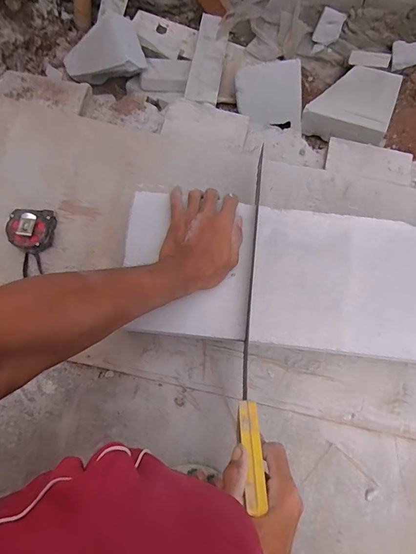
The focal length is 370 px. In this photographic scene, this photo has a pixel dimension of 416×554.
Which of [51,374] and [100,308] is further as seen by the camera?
[51,374]

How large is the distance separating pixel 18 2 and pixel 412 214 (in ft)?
3.169

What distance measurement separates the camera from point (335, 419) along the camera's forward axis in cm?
54.0

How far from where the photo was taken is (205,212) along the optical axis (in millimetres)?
488

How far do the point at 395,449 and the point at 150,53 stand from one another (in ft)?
3.137

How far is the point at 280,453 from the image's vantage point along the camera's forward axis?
1.287 ft

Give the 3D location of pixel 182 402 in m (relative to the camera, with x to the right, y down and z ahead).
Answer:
(-0.038, 0.184, 0.549)

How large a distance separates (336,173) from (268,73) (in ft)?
1.143

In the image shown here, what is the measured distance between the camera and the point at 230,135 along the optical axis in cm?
65.3

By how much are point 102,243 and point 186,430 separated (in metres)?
0.311

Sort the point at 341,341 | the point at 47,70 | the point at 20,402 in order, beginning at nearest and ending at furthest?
the point at 341,341
the point at 20,402
the point at 47,70

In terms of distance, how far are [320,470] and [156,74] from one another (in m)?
0.861

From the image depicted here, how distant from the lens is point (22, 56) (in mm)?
886

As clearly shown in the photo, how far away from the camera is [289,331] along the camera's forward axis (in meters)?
0.495

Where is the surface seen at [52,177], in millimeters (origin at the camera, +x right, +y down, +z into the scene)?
(-255, -162, 609)

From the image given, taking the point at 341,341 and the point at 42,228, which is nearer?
the point at 341,341

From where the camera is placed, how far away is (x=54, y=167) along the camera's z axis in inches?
24.12

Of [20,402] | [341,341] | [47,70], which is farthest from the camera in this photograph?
[47,70]

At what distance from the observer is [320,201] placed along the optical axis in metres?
0.602

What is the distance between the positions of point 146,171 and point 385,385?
19.66 inches

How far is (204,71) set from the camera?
0.857m

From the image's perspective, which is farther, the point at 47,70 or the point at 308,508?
the point at 47,70

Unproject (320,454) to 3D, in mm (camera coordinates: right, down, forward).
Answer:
(161, 255, 535)
